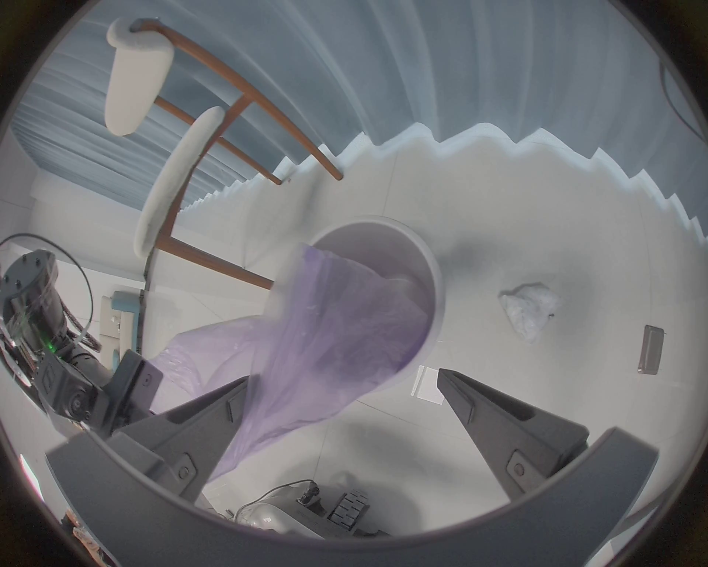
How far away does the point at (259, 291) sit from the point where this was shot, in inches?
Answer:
I'd estimate 26.5 inches.
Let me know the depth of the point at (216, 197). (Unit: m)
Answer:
Estimated at 1.132 meters.
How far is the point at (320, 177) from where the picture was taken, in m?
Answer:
It's about 0.654 meters away.
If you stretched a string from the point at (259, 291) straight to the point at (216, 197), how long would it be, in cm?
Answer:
~102.5 centimeters
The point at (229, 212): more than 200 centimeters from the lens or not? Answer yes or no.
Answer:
No.
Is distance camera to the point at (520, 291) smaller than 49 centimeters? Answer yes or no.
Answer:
Yes.
